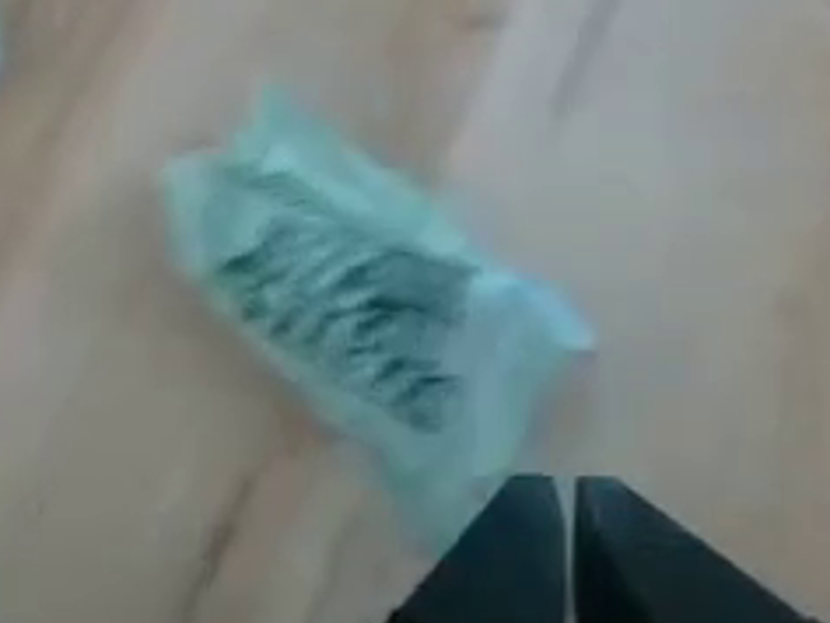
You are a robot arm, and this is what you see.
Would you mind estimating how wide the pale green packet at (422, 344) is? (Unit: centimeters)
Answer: Roughly 2.5 centimeters.
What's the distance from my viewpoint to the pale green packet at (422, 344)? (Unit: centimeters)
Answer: About 11.8 centimeters.
